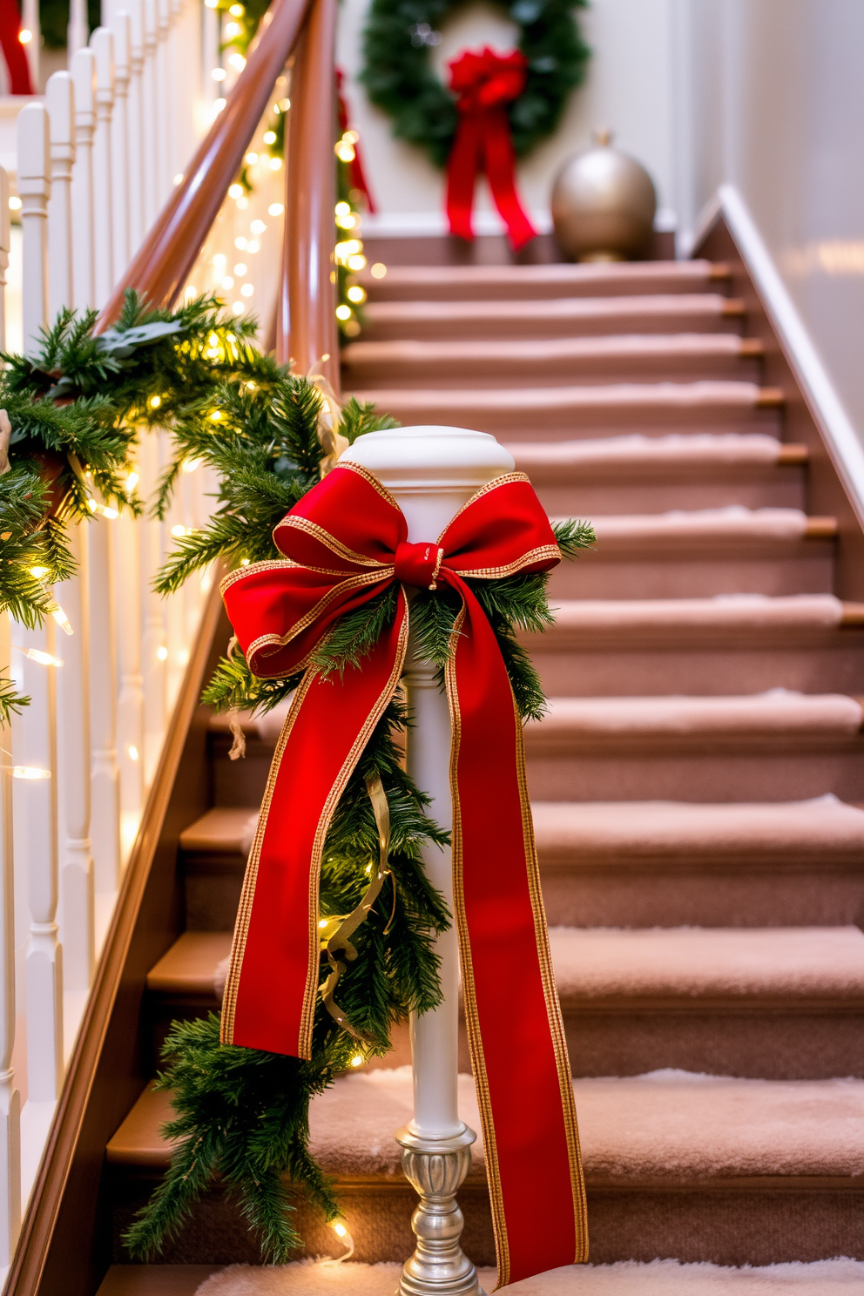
Please tell me the depth of the red ribbon on garland located at 487,820 as seen from the camera. (in feet) Just the number.

4.7

Say the depth of the white baluster located at 40,866. (in feet) Just the number.

5.6

Estimate depth: the gold ball ornament. (in feet) Just the number.

13.4

